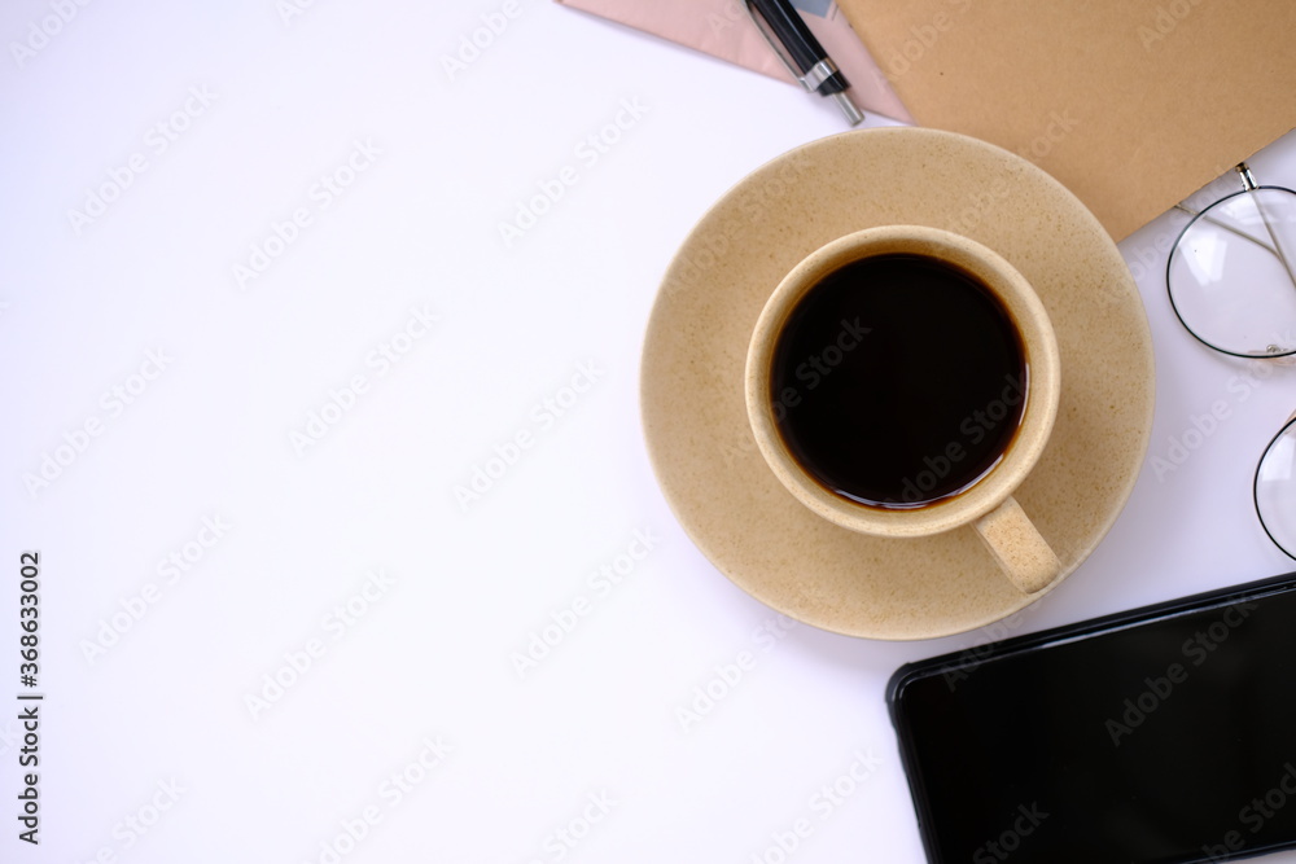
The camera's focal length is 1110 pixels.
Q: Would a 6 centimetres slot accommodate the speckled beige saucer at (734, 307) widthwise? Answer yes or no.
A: no
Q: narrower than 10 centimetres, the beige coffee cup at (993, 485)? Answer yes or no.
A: yes
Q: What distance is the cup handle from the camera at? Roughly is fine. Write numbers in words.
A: twenty-six centimetres
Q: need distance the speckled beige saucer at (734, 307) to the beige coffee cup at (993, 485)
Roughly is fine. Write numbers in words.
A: eight centimetres
